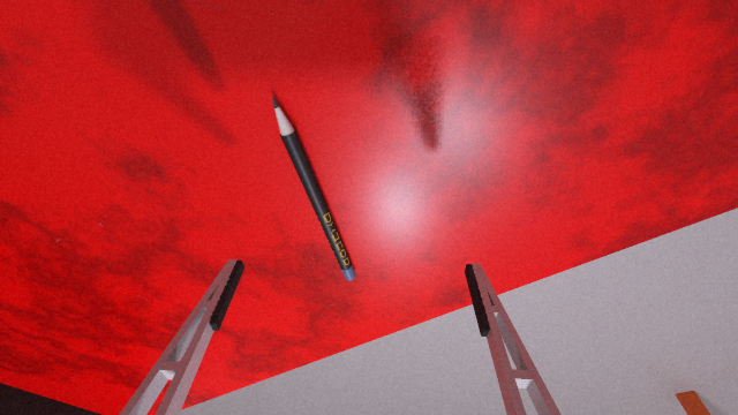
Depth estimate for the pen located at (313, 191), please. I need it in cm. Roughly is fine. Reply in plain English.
Along the camera's viewing axis, the pen located at (313, 191) is 19 centimetres out.

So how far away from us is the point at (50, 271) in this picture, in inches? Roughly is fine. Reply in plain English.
Looking through the camera, the point at (50, 271) is about 10 inches away.

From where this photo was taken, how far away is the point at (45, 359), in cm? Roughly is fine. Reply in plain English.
The distance from the camera to the point at (45, 359) is 37 centimetres.

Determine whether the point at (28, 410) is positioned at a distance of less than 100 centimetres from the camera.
yes

